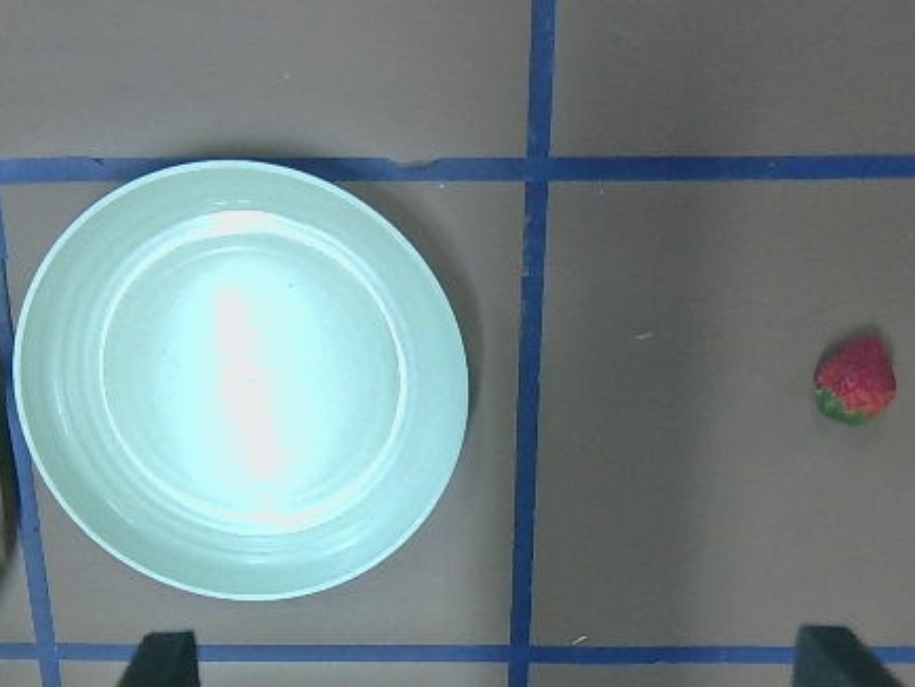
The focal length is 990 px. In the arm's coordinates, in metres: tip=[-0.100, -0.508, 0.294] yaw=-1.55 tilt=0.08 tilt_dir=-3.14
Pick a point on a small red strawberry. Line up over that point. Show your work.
Small red strawberry: pixel (854, 380)
Spot straight below the gripper: (464, 314)
Error right in the picture: about 0.165 m
Error up in the picture: about -0.026 m
Picture right, in the arm's axes = (cos(yaw), sin(yaw)) = (cos(-1.55), sin(-1.55)) = (0.021, -1.000)
Picture up, in the arm's axes = (-sin(yaw), cos(yaw)) = (1.000, 0.021)
Move = error right * picture right + error up * picture up = 0.165 * (0.021, -1.000) + (-0.026) * (1.000, 0.021) = (-0.023, -0.166) m
New position = tip + move = (-0.100, -0.508) + (-0.023, -0.166) = (-0.123, -0.674) m
Distance to move = sqrt((-0.023)^2 + (-0.166)^2) = 0.168 m
Lined up already (within 0.02 m)? 0.168 >= 0.02, so no
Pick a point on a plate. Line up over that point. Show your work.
Plate: pixel (241, 365)
Spot straight below the gripper: (464, 314)
Error right in the picture: about -0.100 m
Error up in the picture: about -0.020 m
Picture right, in the arm's axes = (cos(yaw), sin(yaw)) = (cos(-1.55), sin(-1.55)) = (0.021, -1.000)
Picture up, in the arm's axes = (-sin(yaw), cos(yaw)) = (1.000, 0.021)
Move = error right * picture right + error up * picture up = -0.100 * (0.021, -1.000) + (-0.020) * (1.000, 0.021) = (-0.022, 0.100) m
New position = tip + move = (-0.100, -0.508) + (-0.022, 0.100) = (-0.122, -0.408) m
Distance to move = sqrt((-0.022)^2 + 0.100^2) = 0.102 m
Lined up already (within 0.02 m)? 0.102 >= 0.02, so no
